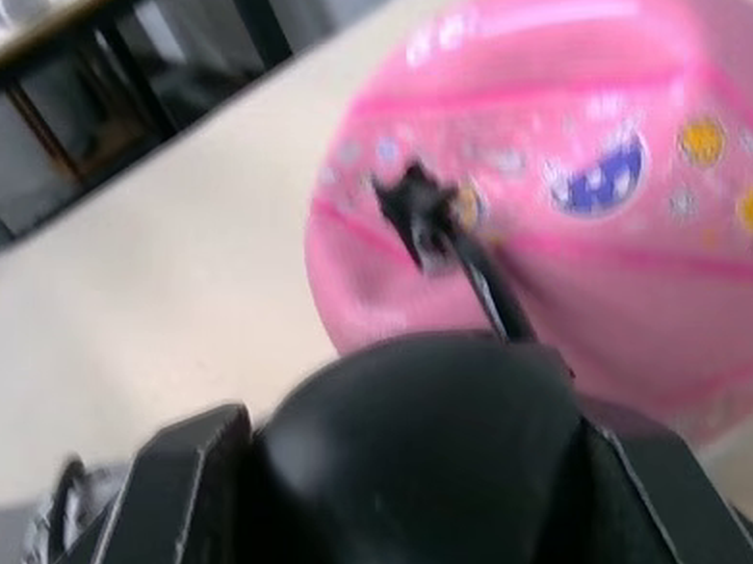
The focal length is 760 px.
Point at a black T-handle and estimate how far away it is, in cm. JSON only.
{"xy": [413, 487], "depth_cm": 7.3}
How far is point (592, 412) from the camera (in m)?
0.084
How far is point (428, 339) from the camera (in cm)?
9.2
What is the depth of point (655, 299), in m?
0.180
